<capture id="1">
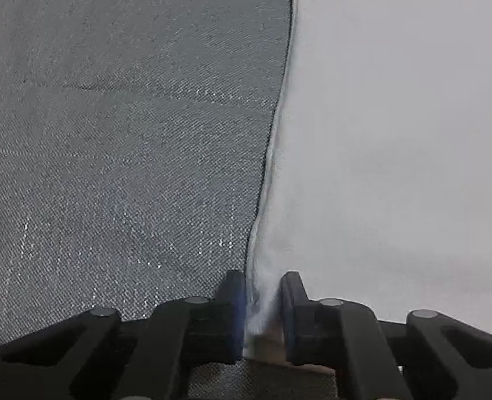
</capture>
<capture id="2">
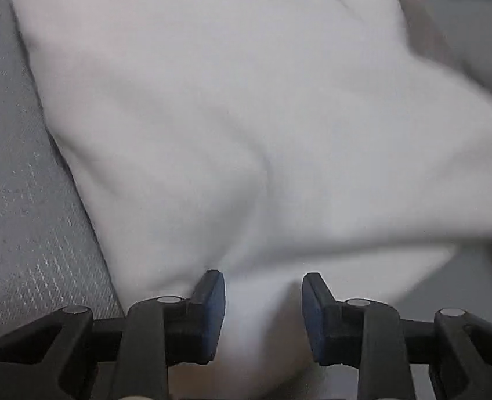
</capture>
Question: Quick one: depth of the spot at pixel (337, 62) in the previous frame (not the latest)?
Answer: 22.1 cm

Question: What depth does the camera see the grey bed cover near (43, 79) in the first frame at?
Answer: 18.8 cm

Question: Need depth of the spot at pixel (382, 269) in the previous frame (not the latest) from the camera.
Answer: 17.5 cm

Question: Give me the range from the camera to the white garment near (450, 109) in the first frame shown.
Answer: 22.4 cm

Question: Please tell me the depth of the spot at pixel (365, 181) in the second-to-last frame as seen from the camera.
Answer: 19.7 cm

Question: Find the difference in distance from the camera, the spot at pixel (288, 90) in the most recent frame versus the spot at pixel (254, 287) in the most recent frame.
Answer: 2.6 cm

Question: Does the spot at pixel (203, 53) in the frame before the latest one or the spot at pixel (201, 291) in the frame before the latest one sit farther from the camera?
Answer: the spot at pixel (203, 53) in the frame before the latest one

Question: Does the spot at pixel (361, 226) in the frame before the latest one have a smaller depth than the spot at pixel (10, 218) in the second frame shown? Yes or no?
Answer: no

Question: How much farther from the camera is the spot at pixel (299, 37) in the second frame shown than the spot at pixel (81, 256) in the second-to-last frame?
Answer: 4.3 cm

